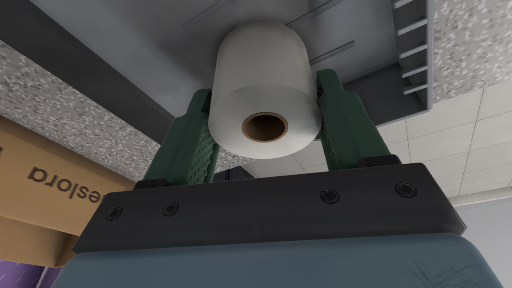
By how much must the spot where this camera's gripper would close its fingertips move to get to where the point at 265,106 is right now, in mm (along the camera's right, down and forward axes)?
(-1, 10, -35)

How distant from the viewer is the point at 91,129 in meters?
0.221

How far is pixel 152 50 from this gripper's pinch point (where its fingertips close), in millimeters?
78

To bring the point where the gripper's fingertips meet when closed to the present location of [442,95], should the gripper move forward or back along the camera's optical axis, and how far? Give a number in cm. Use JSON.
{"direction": "forward", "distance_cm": 3.9}

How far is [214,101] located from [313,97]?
0.048 meters

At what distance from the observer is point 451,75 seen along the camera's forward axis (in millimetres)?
175

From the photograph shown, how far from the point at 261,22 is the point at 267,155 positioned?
77 millimetres

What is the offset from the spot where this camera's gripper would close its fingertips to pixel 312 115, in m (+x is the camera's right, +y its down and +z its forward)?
(0.023, 0.013, -0.030)

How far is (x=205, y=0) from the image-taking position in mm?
129

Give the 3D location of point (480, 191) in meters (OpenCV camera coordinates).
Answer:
(2.286, 0.484, 2.449)

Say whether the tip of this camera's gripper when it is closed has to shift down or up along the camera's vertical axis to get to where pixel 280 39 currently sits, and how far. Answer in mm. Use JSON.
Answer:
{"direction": "up", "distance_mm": 28}

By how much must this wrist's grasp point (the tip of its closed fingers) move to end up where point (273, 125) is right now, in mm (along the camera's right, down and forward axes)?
(4, 17, -9)

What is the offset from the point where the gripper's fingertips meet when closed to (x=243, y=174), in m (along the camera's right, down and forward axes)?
(-0.100, 0.258, 1.665)

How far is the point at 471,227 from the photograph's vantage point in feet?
7.738

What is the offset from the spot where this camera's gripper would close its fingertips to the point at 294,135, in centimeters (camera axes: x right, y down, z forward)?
(1.6, 2.3, -1.7)

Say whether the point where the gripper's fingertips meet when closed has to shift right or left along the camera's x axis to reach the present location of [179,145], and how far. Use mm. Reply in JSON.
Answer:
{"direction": "left", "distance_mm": 40}

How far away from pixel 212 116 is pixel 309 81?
0.170 ft

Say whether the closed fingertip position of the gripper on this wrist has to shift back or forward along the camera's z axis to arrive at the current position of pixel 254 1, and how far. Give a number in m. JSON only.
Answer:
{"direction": "back", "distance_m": 0.021}

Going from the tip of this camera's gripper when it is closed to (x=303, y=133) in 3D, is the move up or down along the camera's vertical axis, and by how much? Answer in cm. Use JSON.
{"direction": "down", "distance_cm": 2.2}

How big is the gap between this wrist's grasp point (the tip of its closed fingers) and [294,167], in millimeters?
1933
